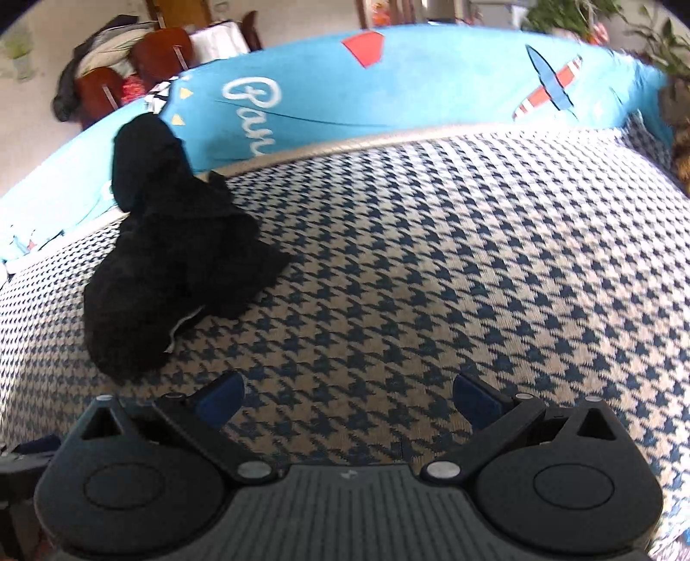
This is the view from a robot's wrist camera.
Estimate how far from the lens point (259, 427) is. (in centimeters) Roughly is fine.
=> It's about 20 cm away.
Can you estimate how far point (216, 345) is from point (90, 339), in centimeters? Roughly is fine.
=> Somewhere around 13 cm.
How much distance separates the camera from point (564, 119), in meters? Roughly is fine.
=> Depth: 0.39 m.
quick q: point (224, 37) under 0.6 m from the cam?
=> No
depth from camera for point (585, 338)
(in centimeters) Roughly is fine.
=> Depth: 19 cm.
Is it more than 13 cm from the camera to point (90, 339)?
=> Yes
